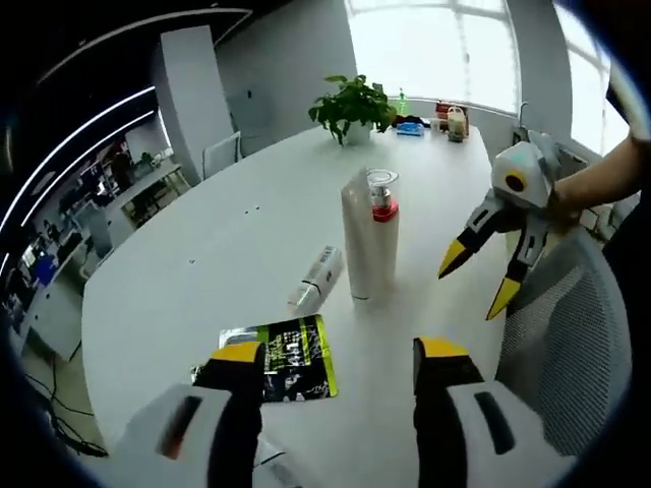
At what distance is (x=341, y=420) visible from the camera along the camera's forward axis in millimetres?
178

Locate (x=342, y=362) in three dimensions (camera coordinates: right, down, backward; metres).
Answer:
(0.016, 0.146, -0.235)

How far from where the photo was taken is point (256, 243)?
1.463ft

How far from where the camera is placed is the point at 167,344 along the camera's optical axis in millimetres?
267

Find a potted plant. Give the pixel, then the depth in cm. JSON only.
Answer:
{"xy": [353, 107], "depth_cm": 73.8}

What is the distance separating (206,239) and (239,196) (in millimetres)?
219

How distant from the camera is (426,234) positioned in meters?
0.387

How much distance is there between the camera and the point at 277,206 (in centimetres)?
55.6

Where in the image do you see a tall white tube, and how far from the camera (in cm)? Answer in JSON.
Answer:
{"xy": [360, 244], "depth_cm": 20.7}

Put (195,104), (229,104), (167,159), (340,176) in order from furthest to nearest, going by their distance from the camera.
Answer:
(167,159) → (229,104) → (195,104) → (340,176)

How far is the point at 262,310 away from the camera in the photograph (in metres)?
0.312

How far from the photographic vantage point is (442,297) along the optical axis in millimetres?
278

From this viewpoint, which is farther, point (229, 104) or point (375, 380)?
point (229, 104)

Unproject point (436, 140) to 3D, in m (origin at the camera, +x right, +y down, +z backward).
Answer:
(0.535, -0.513, -0.886)

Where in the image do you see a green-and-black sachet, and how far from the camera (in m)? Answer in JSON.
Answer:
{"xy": [290, 359], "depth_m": 0.242}

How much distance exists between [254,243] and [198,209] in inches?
15.02

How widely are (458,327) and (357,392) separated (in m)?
0.157

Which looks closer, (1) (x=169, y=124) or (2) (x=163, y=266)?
(2) (x=163, y=266)

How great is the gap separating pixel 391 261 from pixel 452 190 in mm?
371

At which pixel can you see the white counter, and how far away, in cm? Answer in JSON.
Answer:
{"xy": [203, 263], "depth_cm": 42.0}

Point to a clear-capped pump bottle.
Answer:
(381,203)

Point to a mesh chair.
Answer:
(570,347)

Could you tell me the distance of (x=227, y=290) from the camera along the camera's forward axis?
353 mm
